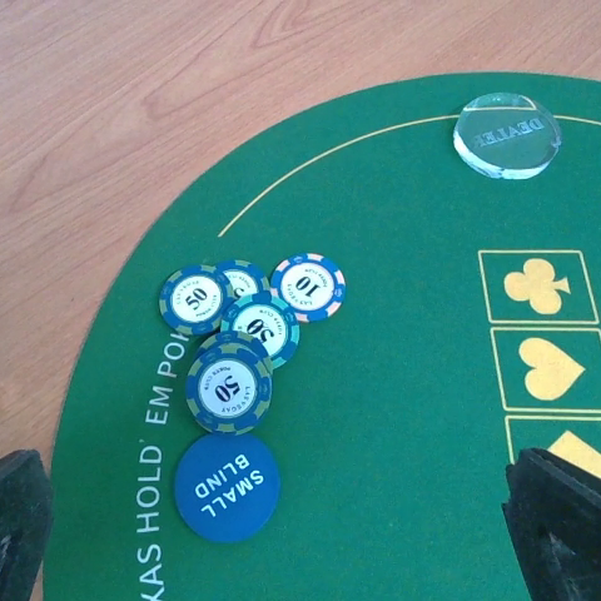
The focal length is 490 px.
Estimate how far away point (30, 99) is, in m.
0.338
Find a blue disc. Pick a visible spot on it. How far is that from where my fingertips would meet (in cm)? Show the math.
Where the fingertips would meet: at (275, 481), depth ~ 9.5 cm
Blue disc: at (227, 476), depth ~ 22.5 cm
Ahead = object depth - fingertip depth = 22.5 - 9.5 = 13.0 cm
Right of the fingertips ~ -2.0 cm
Down from the fingertips ~ 4.5 cm
Total distance = sqrt(ahead**2 + right**2 + down**2) = sqrt(13.0**2 + (-2.0)**2 + 4.5**2) = 13.9 cm
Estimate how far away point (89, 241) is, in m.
0.287
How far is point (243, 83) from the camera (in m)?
0.332
